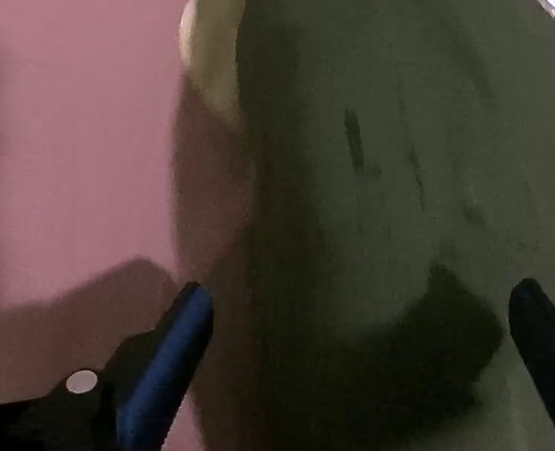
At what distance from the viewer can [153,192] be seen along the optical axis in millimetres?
135

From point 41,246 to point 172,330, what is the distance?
4.6 centimetres

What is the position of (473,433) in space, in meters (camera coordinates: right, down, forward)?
(0.046, 0.053, 0.098)

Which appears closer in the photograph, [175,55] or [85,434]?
[85,434]

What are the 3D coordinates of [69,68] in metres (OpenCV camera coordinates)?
(-0.069, -0.048, 0.131)

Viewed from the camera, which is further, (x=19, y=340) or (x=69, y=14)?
(x=69, y=14)

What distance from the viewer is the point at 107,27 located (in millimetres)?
144

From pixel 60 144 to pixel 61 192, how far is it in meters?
0.015

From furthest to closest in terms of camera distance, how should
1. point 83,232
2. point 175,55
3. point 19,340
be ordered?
point 175,55
point 83,232
point 19,340

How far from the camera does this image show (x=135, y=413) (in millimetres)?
74

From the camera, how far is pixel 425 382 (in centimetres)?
10.5

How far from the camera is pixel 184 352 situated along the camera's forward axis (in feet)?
0.303

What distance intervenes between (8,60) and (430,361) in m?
0.149

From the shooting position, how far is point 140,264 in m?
0.124

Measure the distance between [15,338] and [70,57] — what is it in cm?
8.8

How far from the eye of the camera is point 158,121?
5.70 inches

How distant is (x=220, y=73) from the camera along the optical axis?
165 mm

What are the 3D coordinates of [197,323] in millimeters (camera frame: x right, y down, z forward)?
(-18, 22, 100)

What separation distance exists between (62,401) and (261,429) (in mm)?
66

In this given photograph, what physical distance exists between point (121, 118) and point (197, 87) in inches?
1.31

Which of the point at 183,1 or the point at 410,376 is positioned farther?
the point at 183,1

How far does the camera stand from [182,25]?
16.4 centimetres

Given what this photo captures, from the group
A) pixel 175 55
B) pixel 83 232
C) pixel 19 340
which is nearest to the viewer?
pixel 19 340
